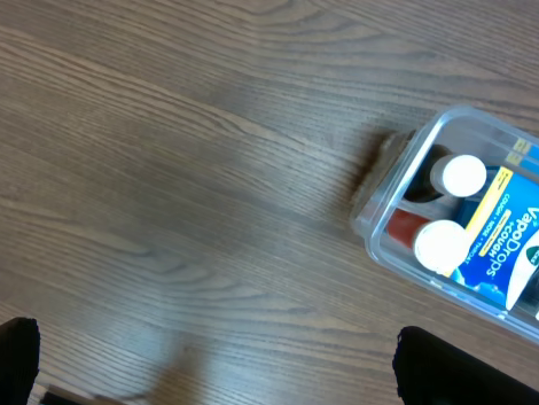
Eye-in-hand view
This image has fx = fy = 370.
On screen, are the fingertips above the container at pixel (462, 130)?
No.
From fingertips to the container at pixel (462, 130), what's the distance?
Straight-line range from the fingertips to the container at pixel (462, 130): 0.289m.
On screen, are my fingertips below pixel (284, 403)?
No.
